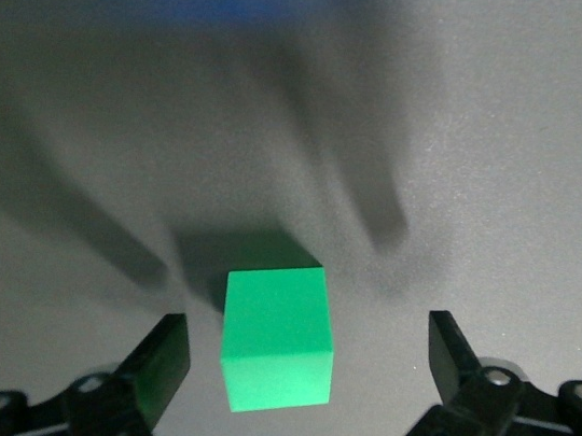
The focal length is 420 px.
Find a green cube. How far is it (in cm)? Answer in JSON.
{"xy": [276, 355], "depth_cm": 12.9}
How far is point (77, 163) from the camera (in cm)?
11.6
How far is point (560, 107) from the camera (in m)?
0.123
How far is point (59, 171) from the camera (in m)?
0.117
